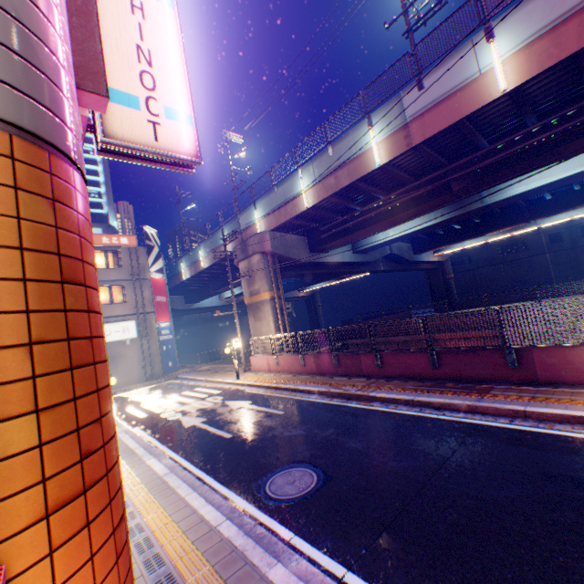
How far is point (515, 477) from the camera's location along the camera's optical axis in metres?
4.83

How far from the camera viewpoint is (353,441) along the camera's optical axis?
719cm

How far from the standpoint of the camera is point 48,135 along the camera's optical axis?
209 cm

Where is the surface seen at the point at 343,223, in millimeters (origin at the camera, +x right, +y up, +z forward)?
(3506, 4686, 19859)

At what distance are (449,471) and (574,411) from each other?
3374 mm

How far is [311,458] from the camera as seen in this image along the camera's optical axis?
6.70 metres

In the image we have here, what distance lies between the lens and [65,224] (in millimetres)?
2086

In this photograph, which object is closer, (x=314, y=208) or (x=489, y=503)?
(x=489, y=503)

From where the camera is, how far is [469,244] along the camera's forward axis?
33.8 m

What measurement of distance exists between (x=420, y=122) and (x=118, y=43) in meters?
11.9

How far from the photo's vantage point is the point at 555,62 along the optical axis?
29.7 feet

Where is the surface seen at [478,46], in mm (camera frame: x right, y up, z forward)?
(6695, 8790, 10477)

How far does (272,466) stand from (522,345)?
24.8ft

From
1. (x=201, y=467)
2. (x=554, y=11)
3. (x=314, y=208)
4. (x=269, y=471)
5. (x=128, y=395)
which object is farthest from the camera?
(x=128, y=395)

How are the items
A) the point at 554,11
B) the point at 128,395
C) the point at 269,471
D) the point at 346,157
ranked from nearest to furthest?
the point at 269,471, the point at 554,11, the point at 346,157, the point at 128,395

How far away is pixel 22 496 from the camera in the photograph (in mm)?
1565

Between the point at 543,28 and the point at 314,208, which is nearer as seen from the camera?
the point at 543,28

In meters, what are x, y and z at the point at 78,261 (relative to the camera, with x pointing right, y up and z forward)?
(-1.57, 0.22, 2.15)

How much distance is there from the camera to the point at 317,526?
4.51 meters

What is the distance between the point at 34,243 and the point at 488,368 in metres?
11.0

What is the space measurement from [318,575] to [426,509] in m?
1.91

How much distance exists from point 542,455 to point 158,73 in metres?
9.08
